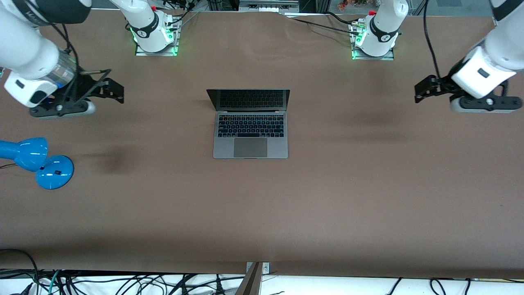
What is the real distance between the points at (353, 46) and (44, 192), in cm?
146.6
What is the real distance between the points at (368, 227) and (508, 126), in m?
0.773
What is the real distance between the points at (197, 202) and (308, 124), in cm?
55.3
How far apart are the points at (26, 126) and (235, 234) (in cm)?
100.9
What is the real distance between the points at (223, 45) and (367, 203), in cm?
94.4
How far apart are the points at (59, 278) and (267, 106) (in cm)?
100.8
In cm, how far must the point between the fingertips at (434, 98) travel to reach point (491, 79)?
21.5
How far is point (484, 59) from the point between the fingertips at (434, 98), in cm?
21.8
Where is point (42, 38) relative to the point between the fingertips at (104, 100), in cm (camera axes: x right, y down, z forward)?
3.1, -7.1, -24.5
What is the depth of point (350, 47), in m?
1.265
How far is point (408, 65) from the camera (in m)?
1.231
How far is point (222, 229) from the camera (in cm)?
100.4
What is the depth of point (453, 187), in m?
1.054
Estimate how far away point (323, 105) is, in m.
1.168
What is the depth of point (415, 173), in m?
1.075
